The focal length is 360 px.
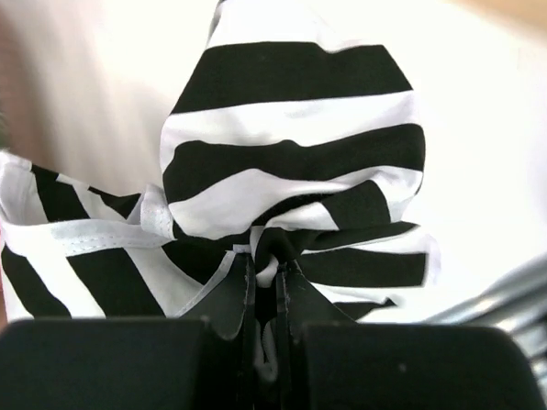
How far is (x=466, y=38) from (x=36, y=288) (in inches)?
16.27

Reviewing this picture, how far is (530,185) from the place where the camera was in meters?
0.345

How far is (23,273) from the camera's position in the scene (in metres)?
0.143

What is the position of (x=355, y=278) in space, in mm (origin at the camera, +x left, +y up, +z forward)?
(-34, -31, 148)

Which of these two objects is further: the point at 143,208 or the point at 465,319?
the point at 465,319

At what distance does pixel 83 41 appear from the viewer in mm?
348

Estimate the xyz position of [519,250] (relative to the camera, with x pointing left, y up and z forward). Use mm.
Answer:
(-237, -44, 339)

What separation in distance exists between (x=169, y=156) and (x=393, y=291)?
0.361ft

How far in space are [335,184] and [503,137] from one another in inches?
11.77

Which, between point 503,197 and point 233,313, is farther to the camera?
point 503,197

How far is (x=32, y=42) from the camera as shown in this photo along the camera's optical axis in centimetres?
34.6

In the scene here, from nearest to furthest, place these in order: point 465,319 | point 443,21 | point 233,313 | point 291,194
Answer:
point 233,313
point 291,194
point 465,319
point 443,21

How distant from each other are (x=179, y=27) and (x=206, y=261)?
28.8 centimetres

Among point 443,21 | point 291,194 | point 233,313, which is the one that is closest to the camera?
point 233,313

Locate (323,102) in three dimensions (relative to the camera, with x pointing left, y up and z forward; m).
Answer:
(-0.020, 0.040, 0.142)

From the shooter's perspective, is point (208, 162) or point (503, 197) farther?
point (503, 197)

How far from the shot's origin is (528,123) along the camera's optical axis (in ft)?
1.153

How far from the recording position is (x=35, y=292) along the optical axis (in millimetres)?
144

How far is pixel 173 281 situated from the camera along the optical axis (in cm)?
15.1

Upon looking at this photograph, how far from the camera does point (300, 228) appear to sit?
0.437 ft

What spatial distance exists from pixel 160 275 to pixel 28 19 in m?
0.345

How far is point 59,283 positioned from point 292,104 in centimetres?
11.9

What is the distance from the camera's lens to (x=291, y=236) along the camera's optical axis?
5.17 inches
